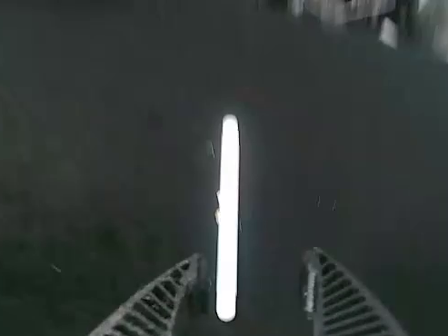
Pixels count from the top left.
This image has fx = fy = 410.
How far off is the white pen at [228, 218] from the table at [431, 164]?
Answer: 17.2 cm
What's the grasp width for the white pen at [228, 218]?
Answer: 1.6 cm
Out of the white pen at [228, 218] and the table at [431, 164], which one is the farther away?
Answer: The table
